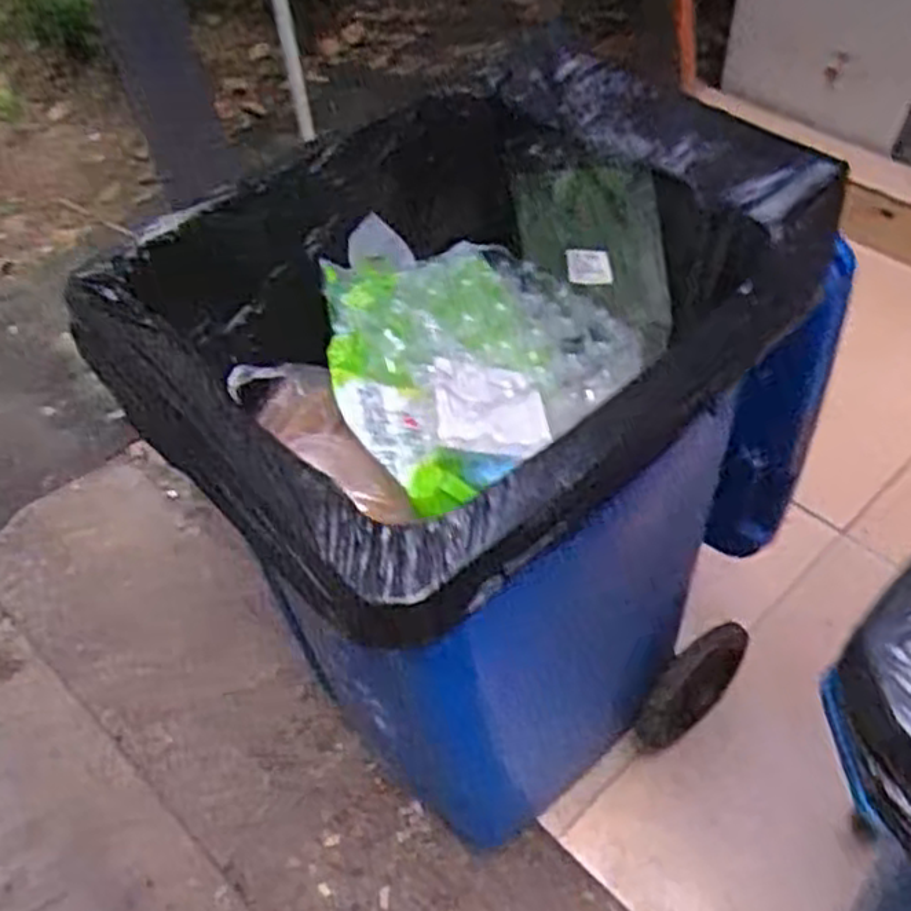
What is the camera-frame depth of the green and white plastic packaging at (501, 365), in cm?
89.4
